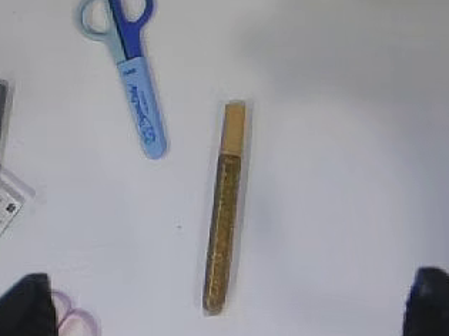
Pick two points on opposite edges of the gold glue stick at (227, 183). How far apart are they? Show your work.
Actual size ≈ 13.1 cm
Edge pixels: (213, 314), (236, 103)
Apparent size = √((236 - 213)² + (314 - 103)²) = 212 px
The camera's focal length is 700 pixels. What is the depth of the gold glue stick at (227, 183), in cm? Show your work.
Depth = focal length · actual size / apparent size = 700 · 13.1 / 212 = 43.3 cm
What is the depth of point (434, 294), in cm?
10.5
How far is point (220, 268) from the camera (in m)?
0.426
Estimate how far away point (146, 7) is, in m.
0.471
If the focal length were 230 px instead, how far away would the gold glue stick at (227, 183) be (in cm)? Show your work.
Depth = focal length · actual size / apparent size = 230 · 13.1 / 212 = 14.2 cm
